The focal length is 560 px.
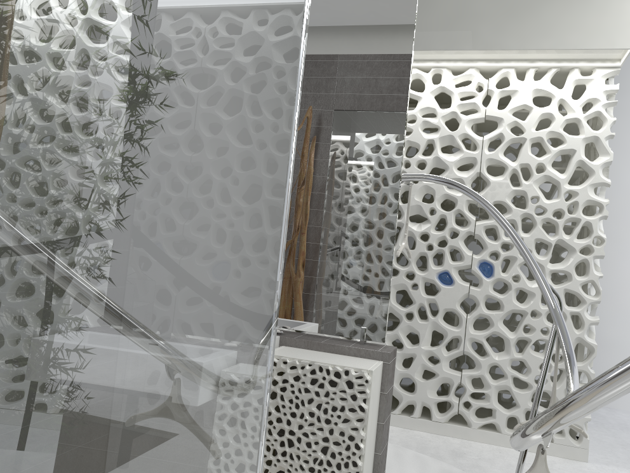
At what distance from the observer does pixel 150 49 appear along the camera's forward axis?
0.61m

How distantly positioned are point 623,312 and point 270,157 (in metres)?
6.56

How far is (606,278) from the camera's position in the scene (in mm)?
6452

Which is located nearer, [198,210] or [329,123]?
[198,210]

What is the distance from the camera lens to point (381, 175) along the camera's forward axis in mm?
2687

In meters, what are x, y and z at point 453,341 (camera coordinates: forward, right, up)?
(4.97, 1.22, -0.93)

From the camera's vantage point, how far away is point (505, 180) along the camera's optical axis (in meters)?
4.67

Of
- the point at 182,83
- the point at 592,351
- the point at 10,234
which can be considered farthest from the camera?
the point at 592,351

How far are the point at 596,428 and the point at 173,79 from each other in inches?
233

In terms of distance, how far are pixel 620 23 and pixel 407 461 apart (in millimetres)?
3456

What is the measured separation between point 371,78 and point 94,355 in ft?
7.82

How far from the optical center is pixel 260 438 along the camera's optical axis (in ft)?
3.43

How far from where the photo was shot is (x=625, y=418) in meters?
5.93

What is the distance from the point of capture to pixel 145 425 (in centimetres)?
67

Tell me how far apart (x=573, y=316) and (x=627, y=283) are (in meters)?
1.98

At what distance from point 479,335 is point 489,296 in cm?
34

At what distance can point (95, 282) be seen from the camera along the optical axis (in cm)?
56

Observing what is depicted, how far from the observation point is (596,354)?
4.40 m

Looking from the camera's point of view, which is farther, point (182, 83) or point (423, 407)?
point (423, 407)

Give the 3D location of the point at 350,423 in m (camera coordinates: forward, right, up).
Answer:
(2.27, 0.14, -0.75)

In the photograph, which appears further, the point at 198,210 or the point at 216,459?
the point at 216,459

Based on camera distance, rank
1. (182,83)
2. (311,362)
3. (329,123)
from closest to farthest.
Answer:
(182,83) → (311,362) → (329,123)

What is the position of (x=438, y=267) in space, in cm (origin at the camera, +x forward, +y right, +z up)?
(481, 106, -26)
